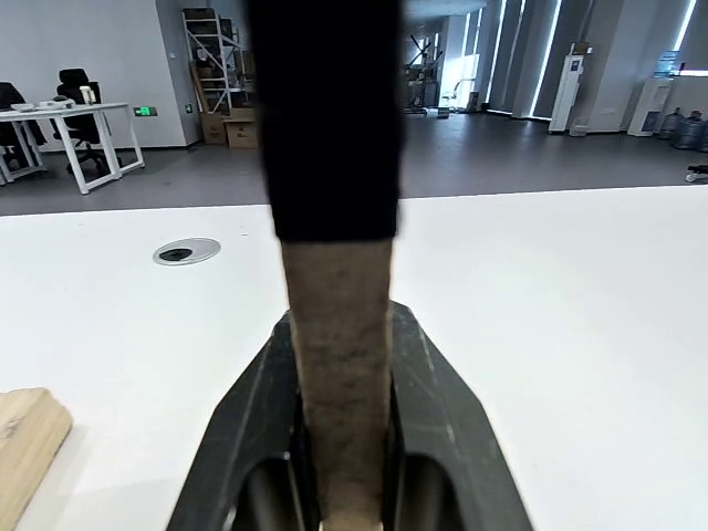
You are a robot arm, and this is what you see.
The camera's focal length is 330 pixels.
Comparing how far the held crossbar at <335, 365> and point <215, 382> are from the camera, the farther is point <215, 382>.
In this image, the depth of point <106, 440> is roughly 6.0 in.
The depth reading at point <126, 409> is 6.5 in.
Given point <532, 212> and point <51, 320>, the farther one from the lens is point <532, 212>.
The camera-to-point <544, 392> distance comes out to 6.8 in.
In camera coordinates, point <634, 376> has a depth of 7.1 in.
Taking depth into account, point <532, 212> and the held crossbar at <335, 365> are 16.2 in apart.
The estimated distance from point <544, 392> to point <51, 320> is 12.3 in.
